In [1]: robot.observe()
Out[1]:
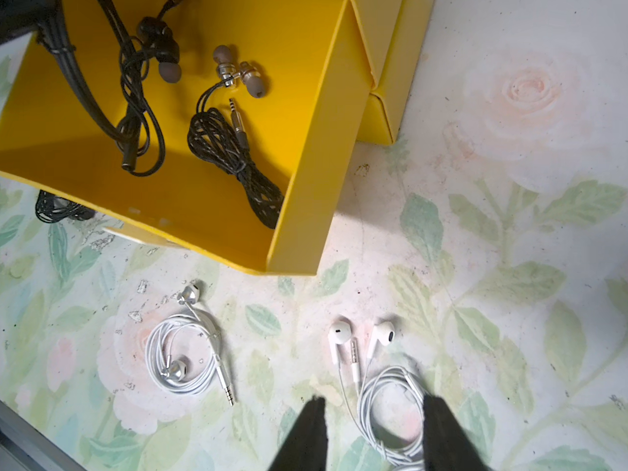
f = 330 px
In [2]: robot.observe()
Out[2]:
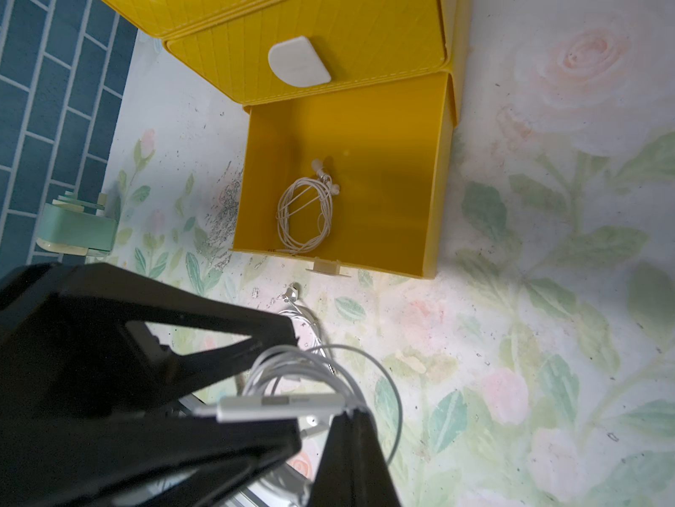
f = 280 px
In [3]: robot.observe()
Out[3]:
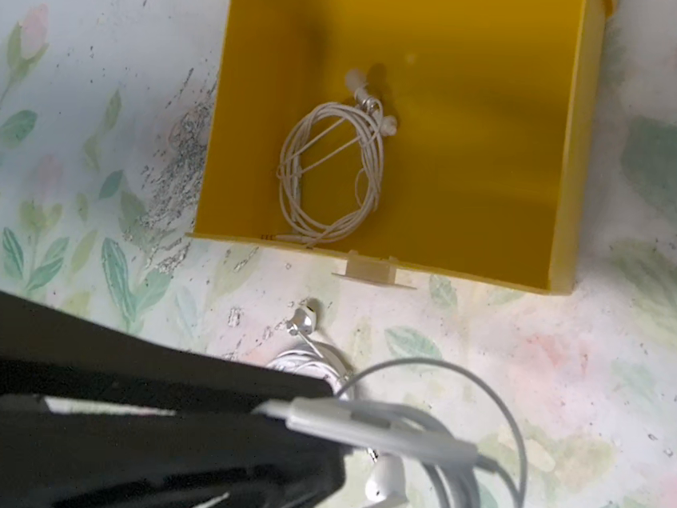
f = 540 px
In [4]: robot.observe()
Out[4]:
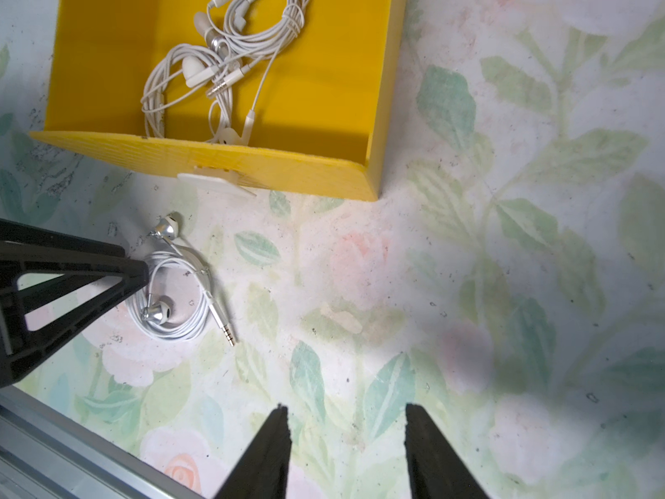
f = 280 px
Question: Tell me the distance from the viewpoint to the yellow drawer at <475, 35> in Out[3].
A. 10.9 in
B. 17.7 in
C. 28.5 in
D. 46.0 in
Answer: A

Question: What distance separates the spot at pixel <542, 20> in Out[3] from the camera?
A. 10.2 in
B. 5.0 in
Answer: A

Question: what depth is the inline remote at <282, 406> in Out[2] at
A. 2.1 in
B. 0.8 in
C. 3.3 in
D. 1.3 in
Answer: C

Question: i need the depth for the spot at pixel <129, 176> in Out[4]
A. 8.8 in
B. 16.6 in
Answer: A

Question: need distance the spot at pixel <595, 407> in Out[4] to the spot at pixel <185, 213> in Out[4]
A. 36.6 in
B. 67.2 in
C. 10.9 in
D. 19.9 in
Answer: C

